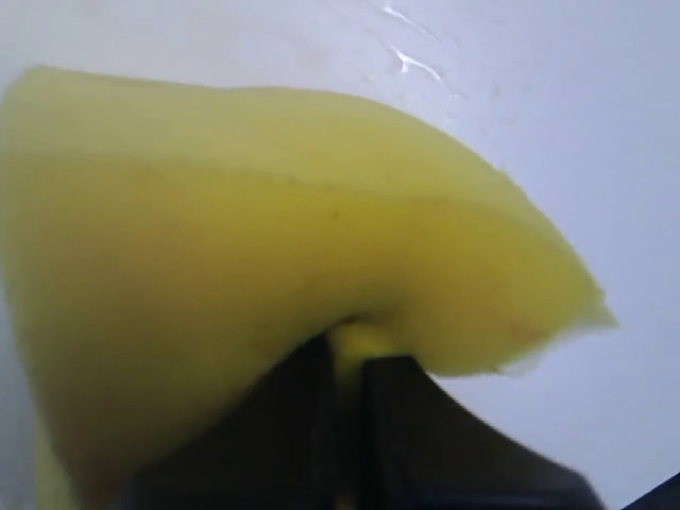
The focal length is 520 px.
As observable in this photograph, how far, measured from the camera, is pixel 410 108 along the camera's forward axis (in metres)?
0.13

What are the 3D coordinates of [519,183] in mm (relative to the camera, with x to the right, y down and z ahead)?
(50, -13, 146)

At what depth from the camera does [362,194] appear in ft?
0.40

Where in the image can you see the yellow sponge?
(245,245)

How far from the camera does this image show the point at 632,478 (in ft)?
0.72

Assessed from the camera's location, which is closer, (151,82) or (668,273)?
(151,82)

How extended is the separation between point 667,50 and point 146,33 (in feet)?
0.44

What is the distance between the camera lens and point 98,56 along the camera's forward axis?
106 mm

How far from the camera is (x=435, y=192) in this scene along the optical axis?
129 mm

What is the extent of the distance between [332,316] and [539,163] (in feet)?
0.25

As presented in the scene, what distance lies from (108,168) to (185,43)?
3.1cm

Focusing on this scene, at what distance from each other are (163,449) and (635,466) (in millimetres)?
193

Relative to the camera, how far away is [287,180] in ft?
0.38

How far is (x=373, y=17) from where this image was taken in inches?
4.62

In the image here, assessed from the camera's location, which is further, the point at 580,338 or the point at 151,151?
the point at 580,338

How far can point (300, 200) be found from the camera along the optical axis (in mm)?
117

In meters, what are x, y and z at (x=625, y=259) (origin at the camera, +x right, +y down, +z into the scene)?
(0.092, 0.009, 0.169)

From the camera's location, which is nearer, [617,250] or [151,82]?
[151,82]
